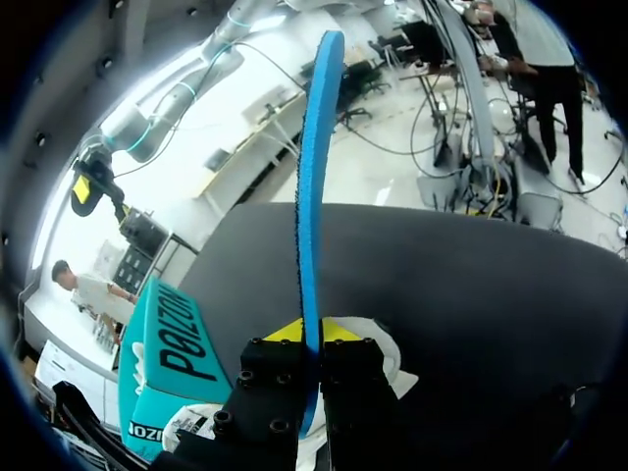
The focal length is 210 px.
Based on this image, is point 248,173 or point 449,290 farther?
point 248,173

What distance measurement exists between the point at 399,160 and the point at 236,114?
2528mm

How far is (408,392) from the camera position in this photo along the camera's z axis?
0.15 meters

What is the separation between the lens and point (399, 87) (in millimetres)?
2725

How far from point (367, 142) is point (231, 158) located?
165.1 cm

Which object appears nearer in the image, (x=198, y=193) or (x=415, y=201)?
(x=415, y=201)

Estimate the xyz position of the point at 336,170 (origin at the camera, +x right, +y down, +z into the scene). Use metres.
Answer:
(0.221, -0.753, 2.097)

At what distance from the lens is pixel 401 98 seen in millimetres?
2389

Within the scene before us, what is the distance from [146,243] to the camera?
1.86 meters

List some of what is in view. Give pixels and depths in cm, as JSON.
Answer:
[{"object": "insole", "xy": [312, 177], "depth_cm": 7.4}]

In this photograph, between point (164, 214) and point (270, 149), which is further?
point (270, 149)

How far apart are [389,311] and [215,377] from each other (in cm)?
30.0

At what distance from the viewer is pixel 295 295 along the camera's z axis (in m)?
0.32

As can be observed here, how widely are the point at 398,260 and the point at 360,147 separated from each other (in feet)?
7.13

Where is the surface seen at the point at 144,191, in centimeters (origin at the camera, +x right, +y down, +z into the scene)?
(-225.6, -65.7, 199.6)

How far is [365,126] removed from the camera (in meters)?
2.40

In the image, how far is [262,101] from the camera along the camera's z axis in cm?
279.5

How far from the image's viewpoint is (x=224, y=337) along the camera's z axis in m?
0.36
